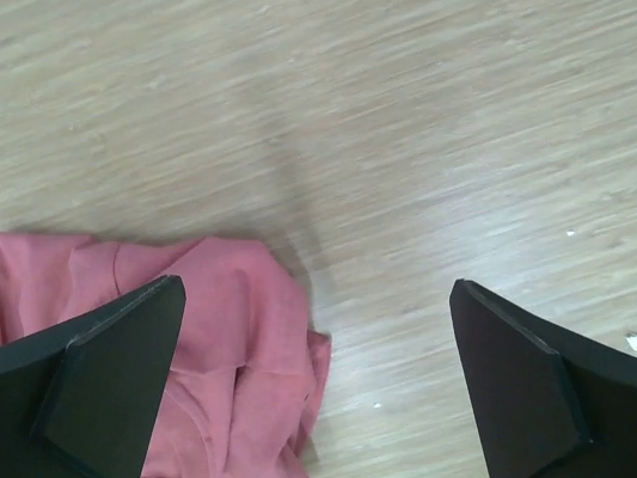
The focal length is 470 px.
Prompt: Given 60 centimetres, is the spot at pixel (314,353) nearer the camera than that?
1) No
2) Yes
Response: 2

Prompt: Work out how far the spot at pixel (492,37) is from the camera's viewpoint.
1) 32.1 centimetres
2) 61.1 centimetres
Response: 1

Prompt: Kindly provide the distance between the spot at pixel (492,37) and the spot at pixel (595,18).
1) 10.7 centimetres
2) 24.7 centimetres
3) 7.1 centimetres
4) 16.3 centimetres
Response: 3

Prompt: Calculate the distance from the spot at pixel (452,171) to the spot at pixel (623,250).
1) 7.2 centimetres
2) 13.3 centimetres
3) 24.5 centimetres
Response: 2

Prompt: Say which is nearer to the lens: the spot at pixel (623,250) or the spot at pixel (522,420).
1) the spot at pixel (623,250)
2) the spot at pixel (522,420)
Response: 2

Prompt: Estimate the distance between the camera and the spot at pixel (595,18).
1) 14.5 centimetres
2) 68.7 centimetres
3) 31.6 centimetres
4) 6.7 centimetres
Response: 3

